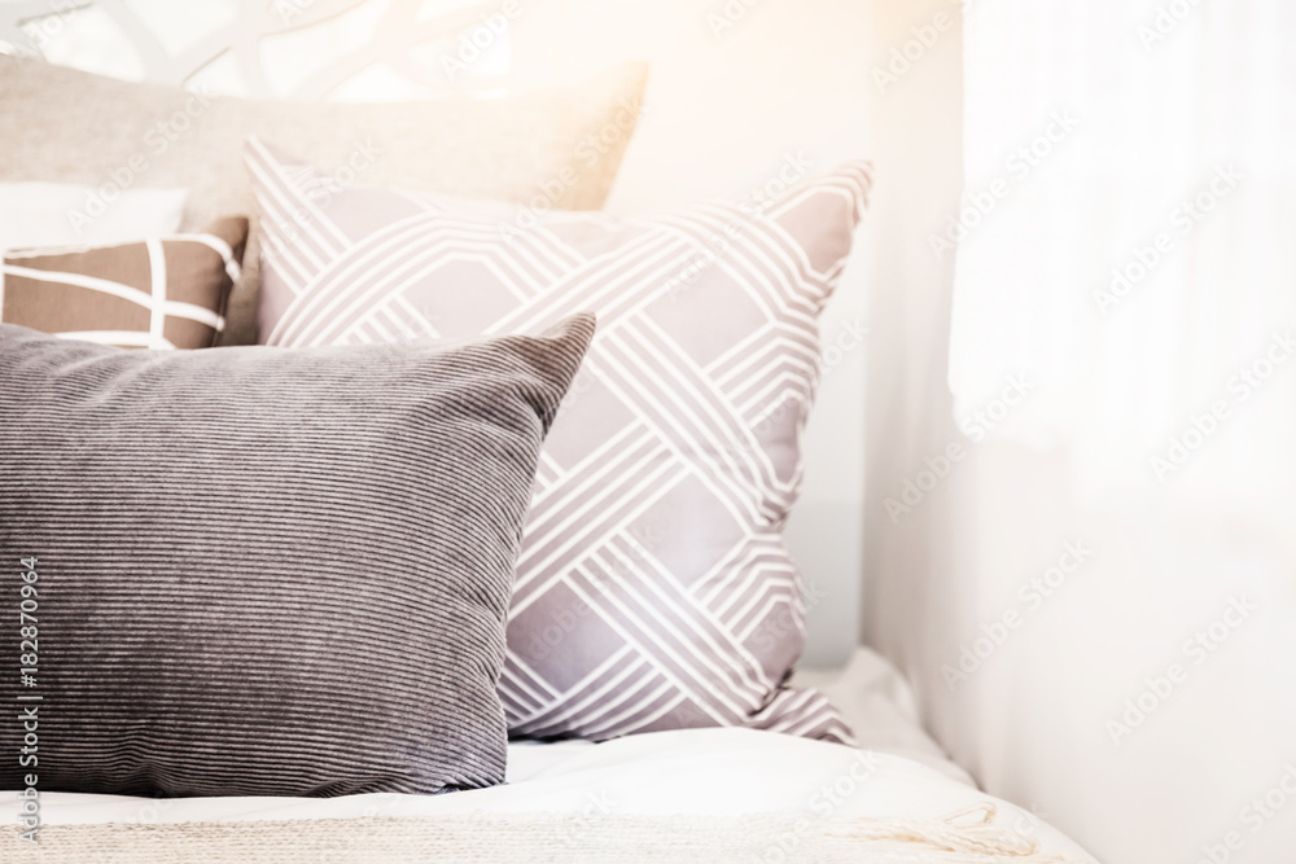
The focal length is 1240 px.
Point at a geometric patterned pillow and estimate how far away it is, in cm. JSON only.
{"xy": [625, 429], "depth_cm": 88.2}
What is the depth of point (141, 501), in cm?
67.1
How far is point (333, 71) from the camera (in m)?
1.290
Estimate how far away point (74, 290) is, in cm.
92.0
